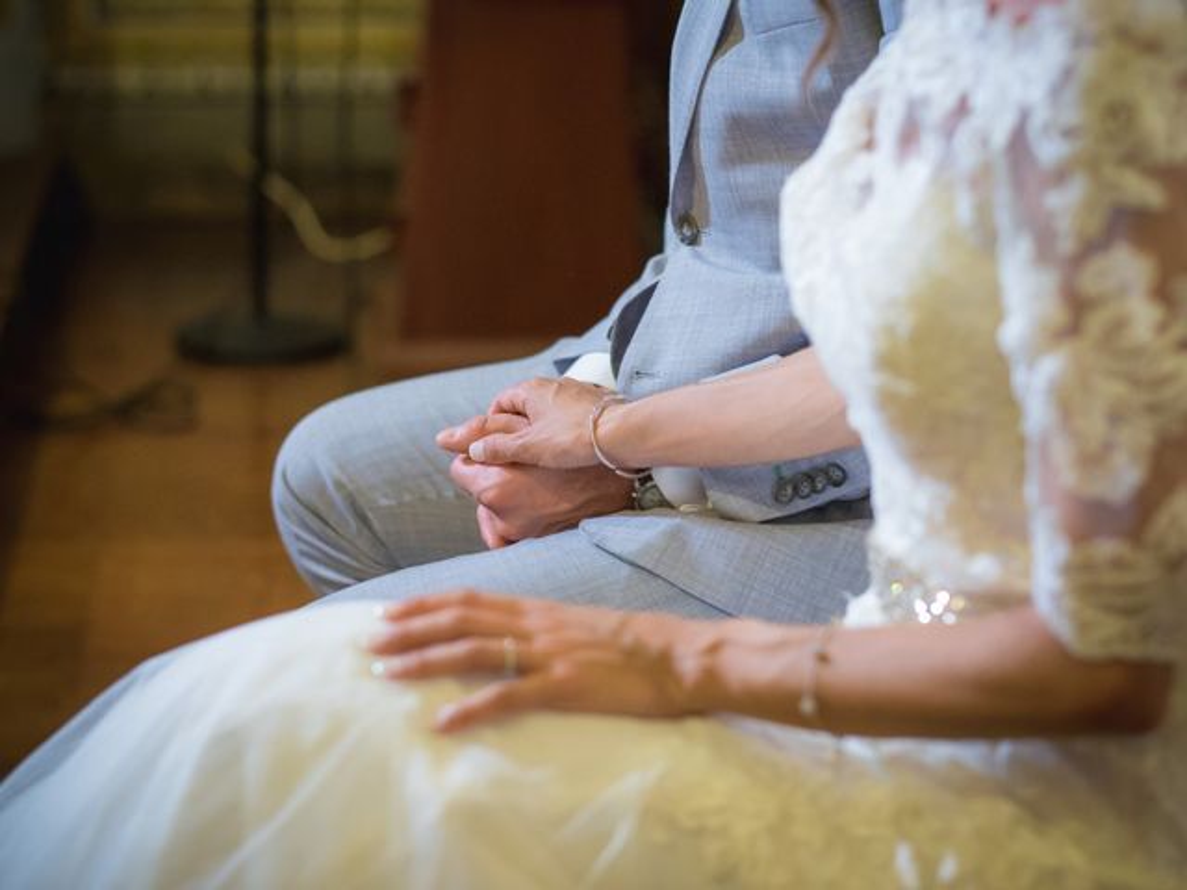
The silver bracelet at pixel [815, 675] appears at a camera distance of 57.0 in.
